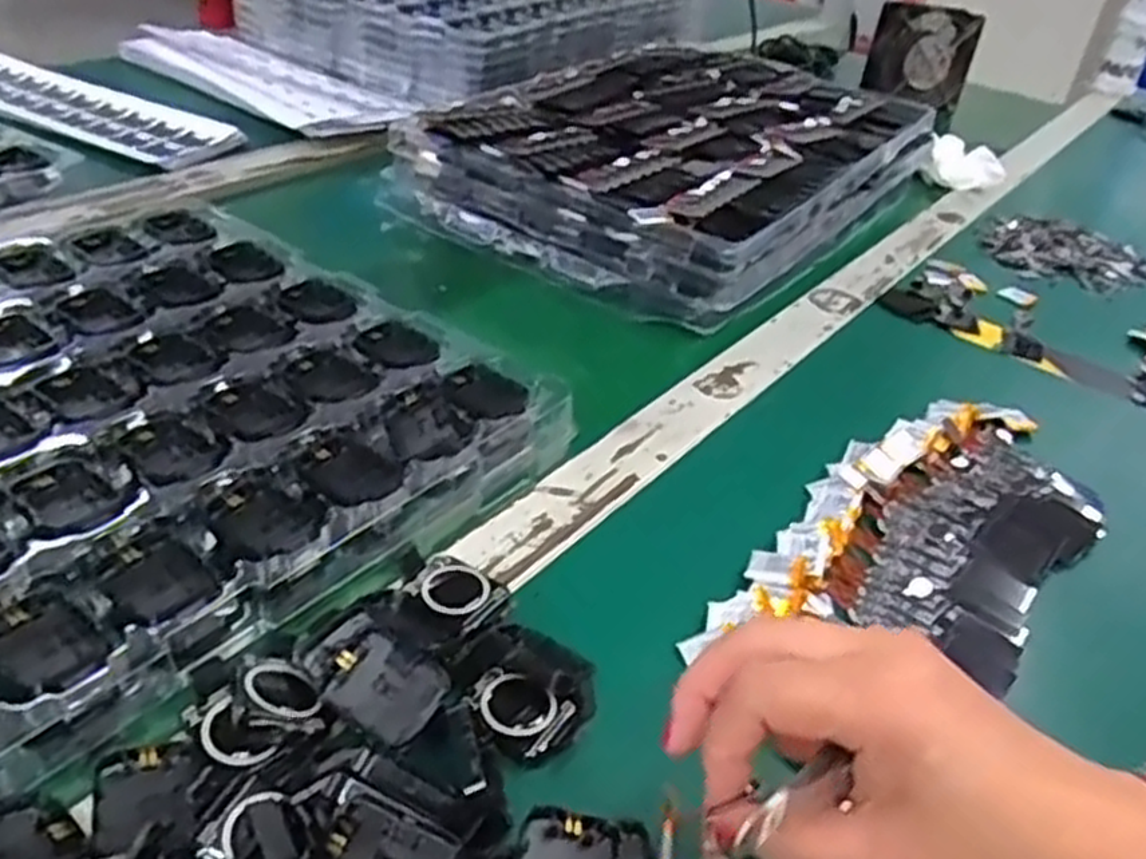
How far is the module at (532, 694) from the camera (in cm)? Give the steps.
Edge pixels: (464, 643), (585, 724)
True size ≈ 5.6 cm
Size in pixels = sqrt((585 - 464)^2 + (724 - 643)^2) = 146 px
Focal length ≈ 960 px
Depth = focal length * true size / size in pixels = 960 * 5.6 / 146 = 36.8 cm
